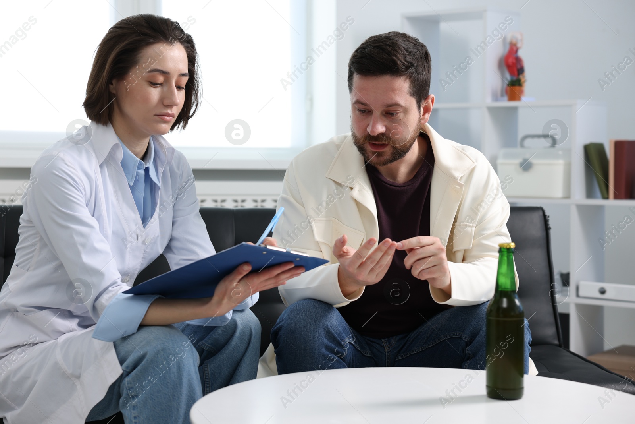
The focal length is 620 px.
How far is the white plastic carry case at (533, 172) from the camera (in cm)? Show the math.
Edge pixels: (496, 171), (570, 171)
True size: about 31.5 cm
Size in the image = 570 - 496 = 74 px
Depth = focal length * true size / size in the image = 620 * 31.5 / 74 = 263.9 cm
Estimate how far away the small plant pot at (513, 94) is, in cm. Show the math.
Edge pixels: (505, 93), (523, 93)
True size: about 8.0 cm
Size in the image = 523 - 505 = 18 px
Depth = focal length * true size / size in the image = 620 * 8.0 / 18 = 275.6 cm
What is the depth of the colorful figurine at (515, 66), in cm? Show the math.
Edge pixels: (512, 32), (516, 100)
True size: about 30.9 cm
Size in the image = sqrt((516 - 512)^2 + (100 - 32)^2) = 68 px
Depth = focal length * true size / size in the image = 620 * 30.9 / 68 = 281.7 cm
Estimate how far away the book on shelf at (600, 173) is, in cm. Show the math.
Edge pixels: (591, 142), (608, 197)
True size: about 24.2 cm
Size in the image = sqrt((608 - 591)^2 + (197 - 142)^2) = 58 px
Depth = focal length * true size / size in the image = 620 * 24.2 / 58 = 258.7 cm
